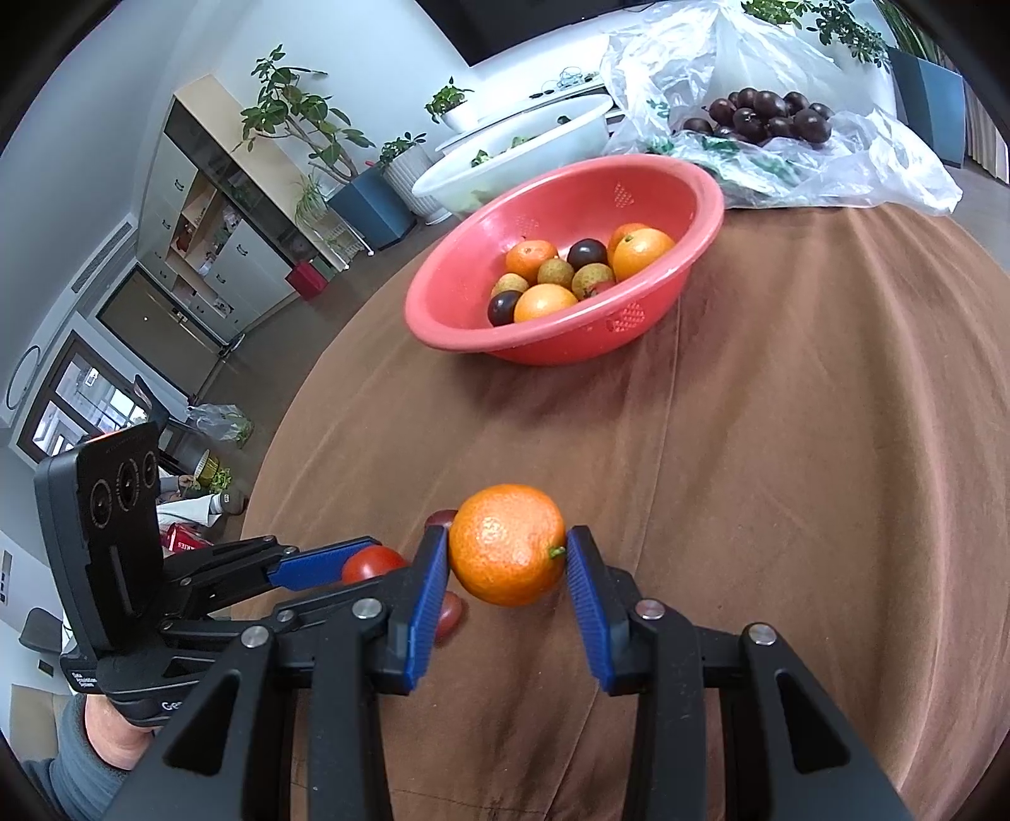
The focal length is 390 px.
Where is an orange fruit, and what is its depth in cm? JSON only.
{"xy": [506, 534], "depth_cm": 10.8}
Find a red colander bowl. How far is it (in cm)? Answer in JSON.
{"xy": [580, 201], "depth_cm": 24.3}
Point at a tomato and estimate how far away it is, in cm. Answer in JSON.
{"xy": [377, 559], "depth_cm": 15.6}
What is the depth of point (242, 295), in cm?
330.5
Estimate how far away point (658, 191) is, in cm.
19.4
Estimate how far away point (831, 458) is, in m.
0.110
